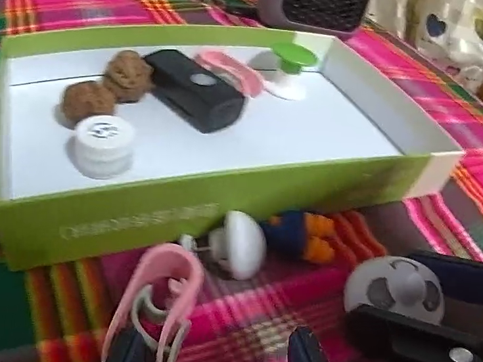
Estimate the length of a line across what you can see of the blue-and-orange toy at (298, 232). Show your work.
Actual size ≈ 2.0 cm
Endpoints: (293, 258), (304, 211)
Size in pixels = √((304 − 293)² + (258 − 211)²) = 48 px
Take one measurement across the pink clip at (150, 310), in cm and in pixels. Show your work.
Actual size ≈ 2.4 cm
Endpoints: (121, 299), (189, 325)
Size in pixels = √((189 − 121)² + (325 − 299)²) = 73 px
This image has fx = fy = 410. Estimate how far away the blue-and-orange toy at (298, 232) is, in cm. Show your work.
Distance from the camera = focal length × actual size ÷ size in pixels = 410 × 2.0 ÷ 48 = 17.1 cm
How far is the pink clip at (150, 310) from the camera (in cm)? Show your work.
Distance from the camera = focal length × actual size ÷ size in pixels = 410 × 2.4 ÷ 73 = 13.5 cm
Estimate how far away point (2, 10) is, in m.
0.301
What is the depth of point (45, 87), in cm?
21.7
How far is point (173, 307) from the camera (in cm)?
13.1
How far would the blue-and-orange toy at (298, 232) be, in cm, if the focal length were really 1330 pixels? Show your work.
Distance from the camera = focal length × actual size ÷ size in pixels = 1330 × 2.0 ÷ 48 = 55.4 cm
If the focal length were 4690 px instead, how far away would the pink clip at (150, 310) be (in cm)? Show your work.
Distance from the camera = focal length × actual size ÷ size in pixels = 4690 × 2.4 ÷ 73 = 154.2 cm
